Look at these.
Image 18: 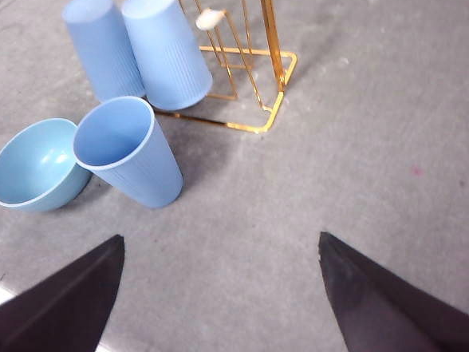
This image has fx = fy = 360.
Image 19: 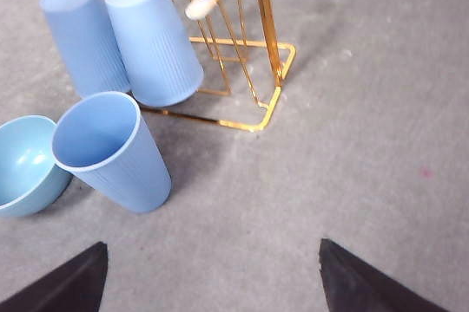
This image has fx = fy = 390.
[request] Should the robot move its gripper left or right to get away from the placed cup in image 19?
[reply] Right.
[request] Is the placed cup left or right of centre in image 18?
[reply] Left.
